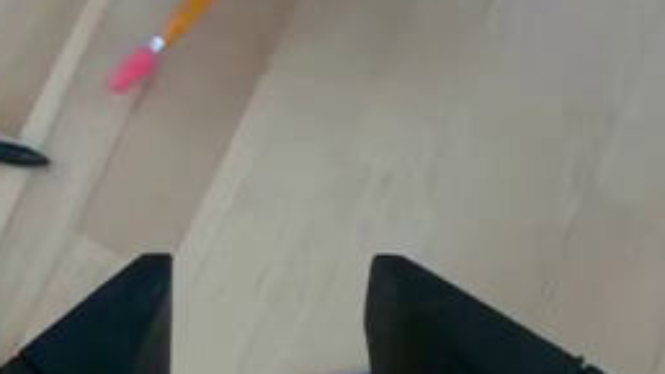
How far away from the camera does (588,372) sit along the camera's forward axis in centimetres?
7.8

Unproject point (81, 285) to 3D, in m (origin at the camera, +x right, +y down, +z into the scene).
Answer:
(-0.113, 0.044, 0.364)

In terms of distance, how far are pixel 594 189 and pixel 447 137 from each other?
6.0 cm

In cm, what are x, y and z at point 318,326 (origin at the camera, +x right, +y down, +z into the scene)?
(-0.7, 5.8, 35.3)

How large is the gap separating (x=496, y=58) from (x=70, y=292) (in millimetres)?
211

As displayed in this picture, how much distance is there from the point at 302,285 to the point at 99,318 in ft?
0.904

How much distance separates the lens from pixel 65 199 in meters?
0.370

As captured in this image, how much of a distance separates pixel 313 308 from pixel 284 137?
0.074m

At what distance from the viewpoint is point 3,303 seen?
36.6 cm

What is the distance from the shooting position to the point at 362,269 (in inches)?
13.99

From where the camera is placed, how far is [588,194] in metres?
0.353

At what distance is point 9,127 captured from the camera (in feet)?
1.241

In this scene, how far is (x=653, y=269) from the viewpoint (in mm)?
346

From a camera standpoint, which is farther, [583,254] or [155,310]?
[583,254]

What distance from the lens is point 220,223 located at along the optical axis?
36.3 cm

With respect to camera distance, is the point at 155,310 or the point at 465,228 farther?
the point at 465,228

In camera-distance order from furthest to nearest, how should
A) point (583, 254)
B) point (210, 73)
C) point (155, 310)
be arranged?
point (210, 73) > point (583, 254) > point (155, 310)

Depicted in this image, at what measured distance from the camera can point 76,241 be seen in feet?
1.205

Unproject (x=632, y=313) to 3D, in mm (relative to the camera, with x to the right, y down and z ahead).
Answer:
(113, 48, 344)

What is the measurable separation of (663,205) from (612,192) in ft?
0.063

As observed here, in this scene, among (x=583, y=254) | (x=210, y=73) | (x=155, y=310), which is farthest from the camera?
(x=210, y=73)

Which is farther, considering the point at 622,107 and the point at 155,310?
the point at 622,107

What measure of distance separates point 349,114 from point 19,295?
0.169 m
